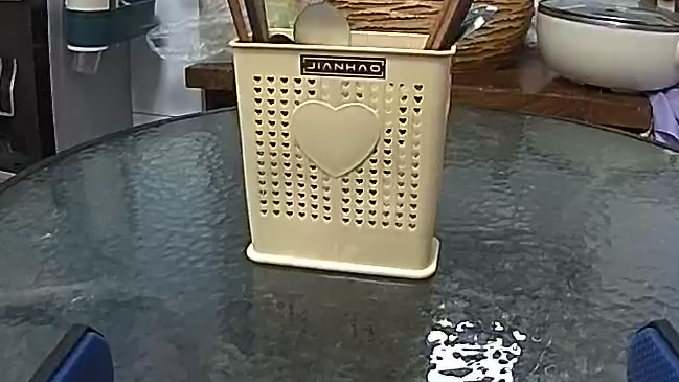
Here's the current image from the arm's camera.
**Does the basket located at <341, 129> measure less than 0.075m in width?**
no

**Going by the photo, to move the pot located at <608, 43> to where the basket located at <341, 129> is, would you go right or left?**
left

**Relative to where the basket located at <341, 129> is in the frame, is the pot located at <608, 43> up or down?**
up

